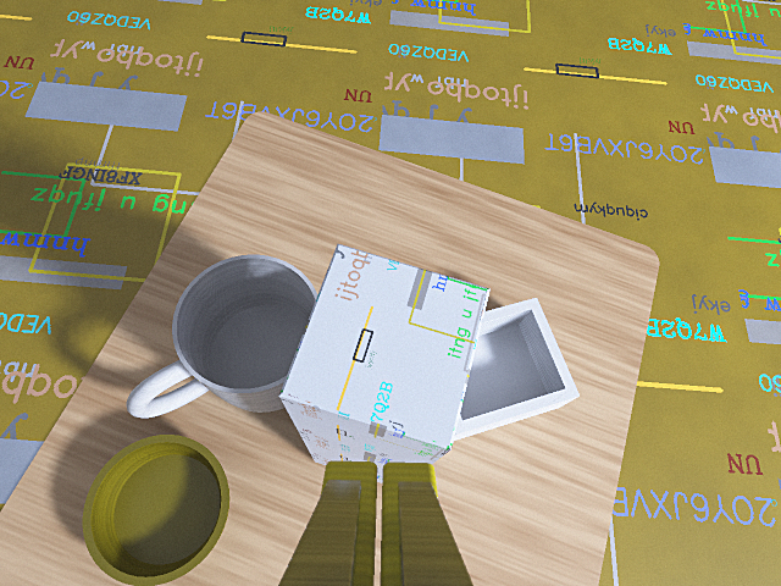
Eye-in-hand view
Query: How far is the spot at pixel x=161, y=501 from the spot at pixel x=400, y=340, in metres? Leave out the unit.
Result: 0.208
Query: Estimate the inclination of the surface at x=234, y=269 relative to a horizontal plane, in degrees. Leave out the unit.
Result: 90
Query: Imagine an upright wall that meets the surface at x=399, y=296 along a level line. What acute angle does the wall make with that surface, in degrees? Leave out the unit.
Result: 90
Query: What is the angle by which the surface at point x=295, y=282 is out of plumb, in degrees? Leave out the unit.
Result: 1
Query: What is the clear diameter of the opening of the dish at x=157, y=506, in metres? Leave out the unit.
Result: 0.063
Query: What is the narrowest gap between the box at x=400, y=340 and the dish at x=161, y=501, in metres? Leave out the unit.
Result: 0.045
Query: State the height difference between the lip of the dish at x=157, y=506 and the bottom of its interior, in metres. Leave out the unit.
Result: 0.018
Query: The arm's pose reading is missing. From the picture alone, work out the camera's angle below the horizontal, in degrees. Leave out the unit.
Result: 67
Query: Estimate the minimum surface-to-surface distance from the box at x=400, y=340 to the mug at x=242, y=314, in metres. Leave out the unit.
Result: 0.012
